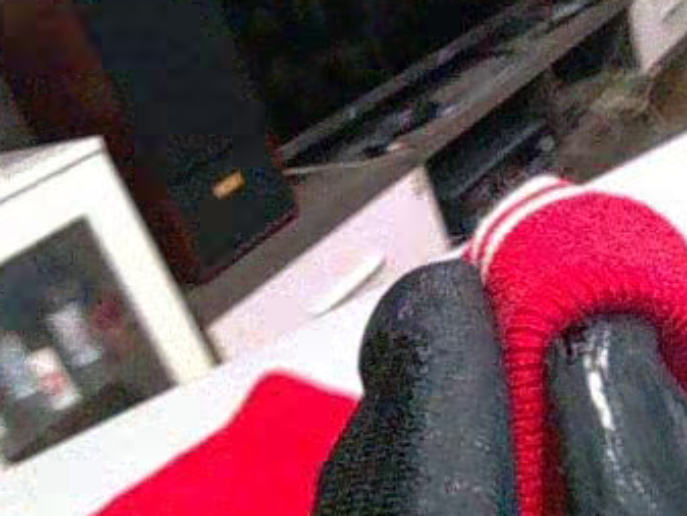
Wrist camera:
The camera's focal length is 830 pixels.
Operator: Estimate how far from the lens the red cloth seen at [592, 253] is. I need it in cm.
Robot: 7.7 cm
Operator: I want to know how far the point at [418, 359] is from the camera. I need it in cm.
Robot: 7.2 cm
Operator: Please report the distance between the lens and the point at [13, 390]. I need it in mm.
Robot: 1126 mm
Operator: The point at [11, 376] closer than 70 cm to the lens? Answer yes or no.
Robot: no
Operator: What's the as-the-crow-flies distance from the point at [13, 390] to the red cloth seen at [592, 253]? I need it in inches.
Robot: 45.4 in
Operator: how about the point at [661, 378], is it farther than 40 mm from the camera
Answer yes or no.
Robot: yes
